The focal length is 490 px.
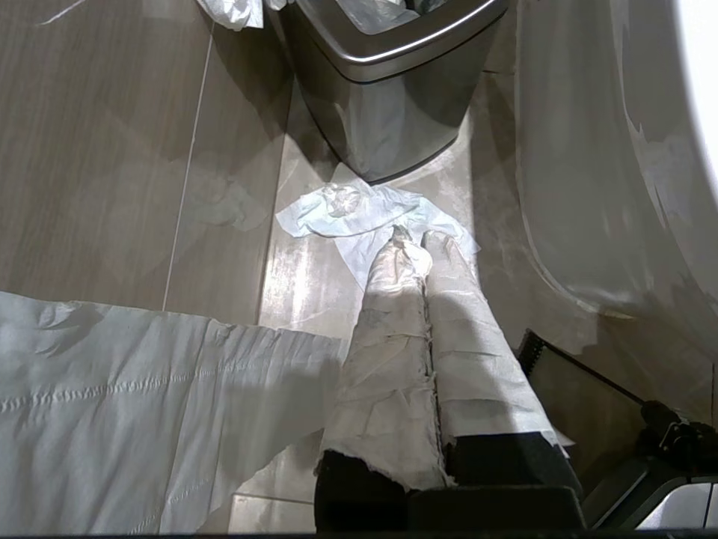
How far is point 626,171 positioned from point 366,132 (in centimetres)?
26.7

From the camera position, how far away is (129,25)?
0.997 feet

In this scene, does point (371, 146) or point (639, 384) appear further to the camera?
point (639, 384)

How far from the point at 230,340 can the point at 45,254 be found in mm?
106

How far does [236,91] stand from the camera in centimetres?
49.8

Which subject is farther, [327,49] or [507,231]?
[507,231]

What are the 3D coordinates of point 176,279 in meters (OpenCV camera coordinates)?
(-0.147, 0.008, 0.396)

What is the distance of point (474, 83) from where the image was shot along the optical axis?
540 mm

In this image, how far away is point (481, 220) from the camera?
68.7 cm

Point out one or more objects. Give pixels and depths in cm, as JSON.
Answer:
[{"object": "square steel bin", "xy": [384, 90], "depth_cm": 43.6}]

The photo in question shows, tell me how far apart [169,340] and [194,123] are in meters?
0.282

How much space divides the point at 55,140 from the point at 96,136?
0.033 meters

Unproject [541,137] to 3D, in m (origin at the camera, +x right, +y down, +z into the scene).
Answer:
(0.236, -0.171, 0.633)

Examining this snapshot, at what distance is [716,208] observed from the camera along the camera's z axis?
24.1 cm

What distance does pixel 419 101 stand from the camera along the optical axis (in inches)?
19.46

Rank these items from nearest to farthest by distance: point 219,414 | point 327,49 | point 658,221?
1. point 219,414
2. point 658,221
3. point 327,49

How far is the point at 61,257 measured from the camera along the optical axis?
0.260m

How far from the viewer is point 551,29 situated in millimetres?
611
